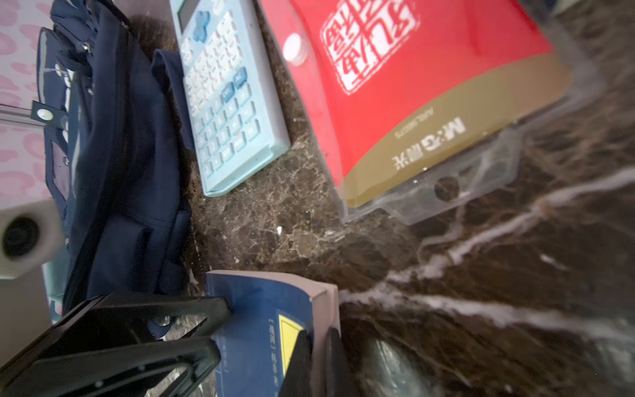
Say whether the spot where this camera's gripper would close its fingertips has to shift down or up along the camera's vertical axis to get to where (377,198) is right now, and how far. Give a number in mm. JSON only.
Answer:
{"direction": "up", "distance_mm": 51}

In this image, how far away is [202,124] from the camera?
15.5cm

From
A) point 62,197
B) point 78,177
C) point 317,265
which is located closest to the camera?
point 317,265

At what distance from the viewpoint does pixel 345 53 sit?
98 mm

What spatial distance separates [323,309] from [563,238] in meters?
0.080

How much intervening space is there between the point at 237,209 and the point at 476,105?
0.481 feet

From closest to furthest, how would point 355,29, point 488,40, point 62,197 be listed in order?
point 488,40 < point 355,29 < point 62,197

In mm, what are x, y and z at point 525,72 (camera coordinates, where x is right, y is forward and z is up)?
(61, 65, 34)

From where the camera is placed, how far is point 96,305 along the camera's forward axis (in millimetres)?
138

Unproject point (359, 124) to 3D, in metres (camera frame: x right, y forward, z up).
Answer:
(0.019, 0.096, 0.030)

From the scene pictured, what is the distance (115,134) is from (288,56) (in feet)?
0.534

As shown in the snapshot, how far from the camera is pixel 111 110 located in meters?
0.179

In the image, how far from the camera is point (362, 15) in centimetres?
9.2

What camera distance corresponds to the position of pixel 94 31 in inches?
9.21

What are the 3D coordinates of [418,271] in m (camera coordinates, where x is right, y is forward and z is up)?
(0.042, 0.090, -0.027)

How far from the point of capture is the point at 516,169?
7.1cm

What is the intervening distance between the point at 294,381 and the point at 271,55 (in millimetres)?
152

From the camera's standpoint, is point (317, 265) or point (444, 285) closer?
point (444, 285)

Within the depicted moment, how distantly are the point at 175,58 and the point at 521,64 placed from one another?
0.708 ft

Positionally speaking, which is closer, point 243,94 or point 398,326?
point 398,326

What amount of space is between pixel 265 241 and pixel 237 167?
47mm

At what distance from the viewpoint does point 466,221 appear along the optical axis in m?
0.080

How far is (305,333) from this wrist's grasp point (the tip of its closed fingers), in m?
0.010

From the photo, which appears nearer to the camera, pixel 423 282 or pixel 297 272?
pixel 423 282

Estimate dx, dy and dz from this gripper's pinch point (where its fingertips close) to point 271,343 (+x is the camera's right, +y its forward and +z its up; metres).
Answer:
(-0.023, 0.029, -0.025)

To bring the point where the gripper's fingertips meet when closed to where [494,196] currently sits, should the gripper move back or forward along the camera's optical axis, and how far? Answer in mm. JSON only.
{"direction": "back", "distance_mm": 19}

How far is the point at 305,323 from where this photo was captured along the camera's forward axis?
0.304ft
